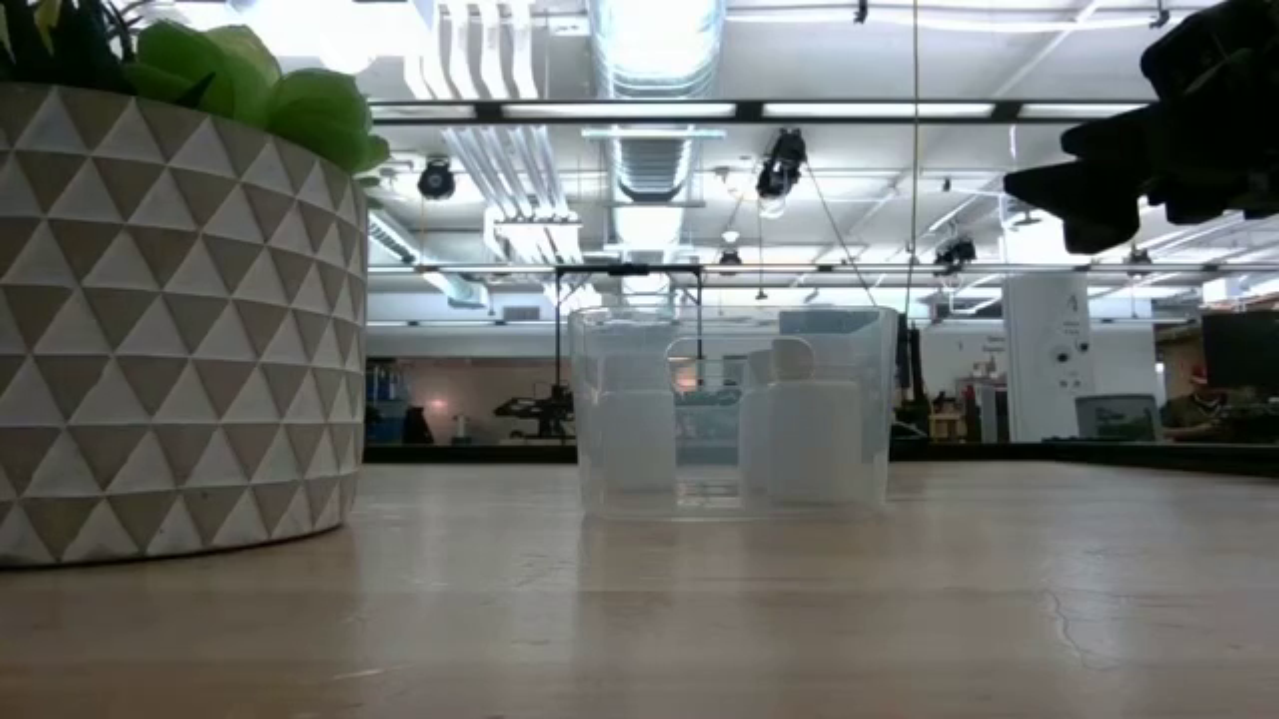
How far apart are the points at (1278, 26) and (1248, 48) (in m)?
0.016
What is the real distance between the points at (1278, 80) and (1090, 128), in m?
0.106
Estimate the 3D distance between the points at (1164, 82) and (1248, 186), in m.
0.090
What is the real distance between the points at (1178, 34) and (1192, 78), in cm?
2.6
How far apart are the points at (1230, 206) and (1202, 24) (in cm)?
10.0
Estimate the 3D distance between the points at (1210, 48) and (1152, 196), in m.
0.080
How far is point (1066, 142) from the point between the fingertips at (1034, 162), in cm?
2.9
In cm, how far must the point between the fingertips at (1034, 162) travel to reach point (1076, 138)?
3.1
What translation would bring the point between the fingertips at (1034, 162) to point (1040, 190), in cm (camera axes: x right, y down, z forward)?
1.9, 0.9, 2.6
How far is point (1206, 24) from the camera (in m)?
0.351
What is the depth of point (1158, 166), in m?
0.325
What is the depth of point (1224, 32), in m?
0.348
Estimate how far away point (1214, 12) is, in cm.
35.1
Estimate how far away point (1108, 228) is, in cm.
39.7
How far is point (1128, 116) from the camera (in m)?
0.329
